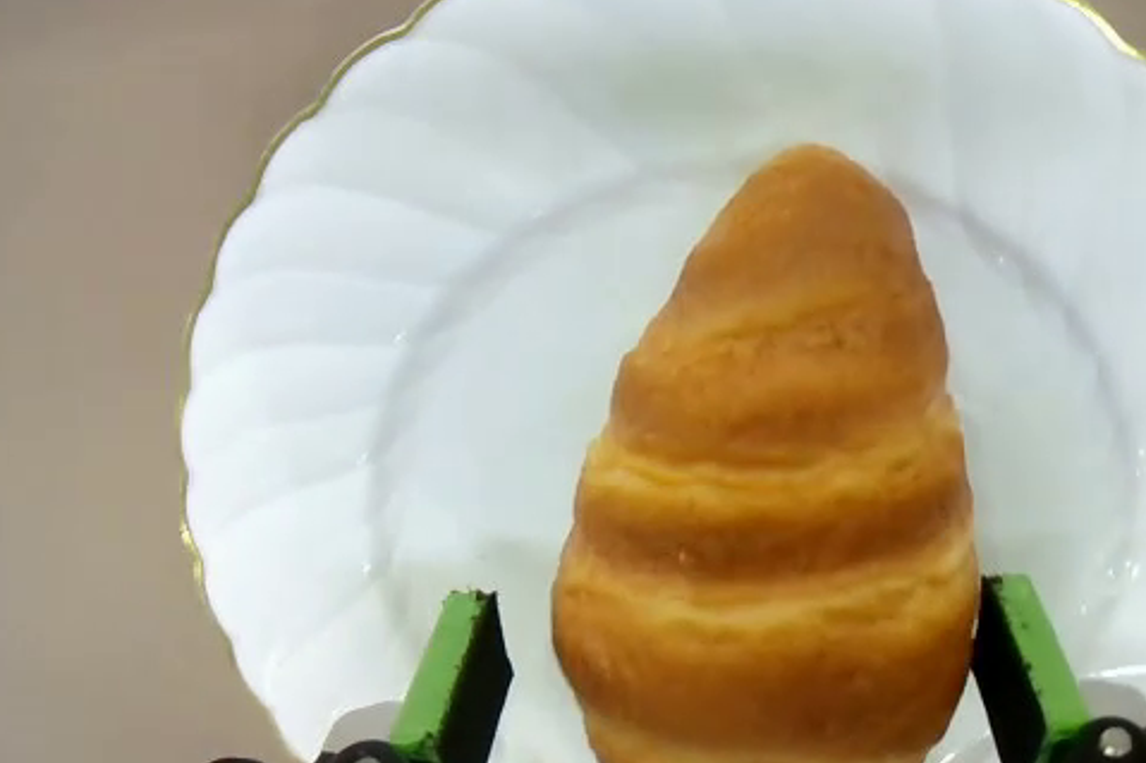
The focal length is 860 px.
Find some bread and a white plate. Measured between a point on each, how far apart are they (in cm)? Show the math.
Bread: at (769, 584), depth ≈ 11.6 cm
White plate: at (470, 226), depth ≈ 13.6 cm
Gap across the image ≈ 7.1 cm
Depth gap = 13.6 - 11.6 = 2.0 cm
Total distance = √(gap across the image² + depth gap²) = √(7.1² + 2.0²) = 7.4 cm
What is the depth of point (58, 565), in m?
0.17
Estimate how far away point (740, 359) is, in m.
0.12
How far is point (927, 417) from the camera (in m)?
0.12
